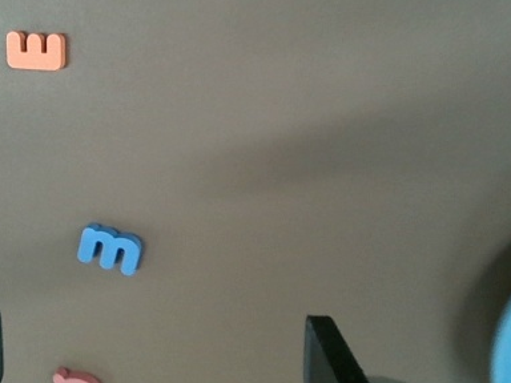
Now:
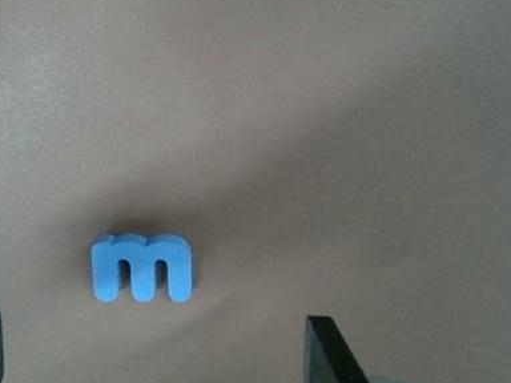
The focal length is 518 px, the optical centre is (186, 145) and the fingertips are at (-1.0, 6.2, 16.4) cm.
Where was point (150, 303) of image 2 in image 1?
[109, 271]
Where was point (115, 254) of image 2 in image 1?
[95, 237]
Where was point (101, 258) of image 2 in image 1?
[87, 237]
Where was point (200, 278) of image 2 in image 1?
[142, 263]
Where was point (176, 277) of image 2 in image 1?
[128, 260]
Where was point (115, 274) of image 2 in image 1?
[92, 248]
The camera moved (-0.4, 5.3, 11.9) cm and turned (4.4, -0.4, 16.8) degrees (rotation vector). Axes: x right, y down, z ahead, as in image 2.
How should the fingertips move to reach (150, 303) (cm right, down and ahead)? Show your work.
Match in image 1: (109, 271)
Lens distortion: small
Without the rotation = (109, 271) rotated by (-4.4, 0.4, -16.8) degrees = (157, 330)
Disparity in y = 330 - 303 = 27 px
Pixels from centre = 330 - 145 = 185 px
Depth = (focal length * move down - pixels from centre * move ahead) / disparity = (518 * 5.3 - 185 * 11.9) / 27 = (2745.4 - 2201.5) / 27 = 543.9 / 27 = 20.1 cm
Right of the camera = (x - centre x) * depth / focal length = (150 - 186) * 20.1 / 518 = -1.4 cm
Down from the camera = (y - centre y) * depth / focal length = (303 - 145) * 20.1 / 518 = 6.1 cm
From the fingertips = (right, down, depth) - fingertips = (-1.4, 6.1, 20.1) - (-1.0, 6.2, 16.4) = (-0.4, -0.1, 3.7) cm
Between the fingers? no
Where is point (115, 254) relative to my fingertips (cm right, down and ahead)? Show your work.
Match in image 1: (95, 237)
Lens distortion: small
Without the rotation = (95, 237) rotated by (-4.4, 0.4, -16.8) degrees = (134, 300)
Disparity in y = 300 - 254 = 46 px
Pixels from centre = 300 - 145 = 155 px
Depth = (focal length * move down - pixels from centre * move ahead) / disparity = (518 * 5.3 - 155 * 11.9) / 46 = (2745.4 - 1844.5) / 46 = 900.9 / 46 = 19.6 cm
Right of the camera = (x - centre x) * depth / focal length = (115 - 186) * 19.6 / 518 = -2.7 cm
Down from the camera = (y - centre y) * depth / focal length = (254 - 145) * 19.6 / 518 = 4.1 cm
From the fingertips = (right, down, depth) - fingertips = (-2.7, 4.1, 19.6) - (-1.0, 6.2, 16.4) = (-1.7, -2.1, 3.2) cm
Between the fingers? no
